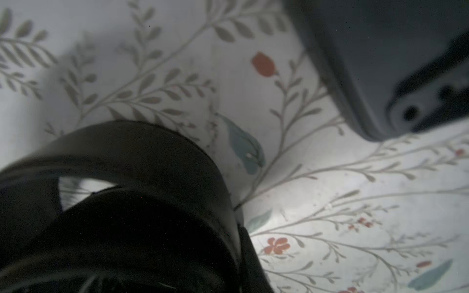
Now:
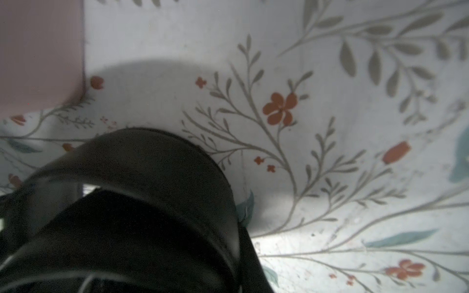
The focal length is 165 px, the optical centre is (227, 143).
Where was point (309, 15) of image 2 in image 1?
[75, 97]
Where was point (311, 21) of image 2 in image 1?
[79, 101]
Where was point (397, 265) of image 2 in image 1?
[267, 244]
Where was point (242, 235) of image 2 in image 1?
on the gripper
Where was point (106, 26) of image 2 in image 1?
out of view
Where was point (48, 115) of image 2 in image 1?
out of view
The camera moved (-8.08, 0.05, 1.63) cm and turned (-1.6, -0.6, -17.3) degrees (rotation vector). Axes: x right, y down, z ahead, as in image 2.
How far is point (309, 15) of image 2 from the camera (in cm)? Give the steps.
Same point in image 1: (75, 97)
Lens distortion: small, but non-square pixels can throw off triangulation
Depth: about 5.2 cm
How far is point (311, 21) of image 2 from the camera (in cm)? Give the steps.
Same point in image 1: (79, 101)
Lens distortion: small, but non-square pixels can throw off triangulation
Depth: about 5.3 cm
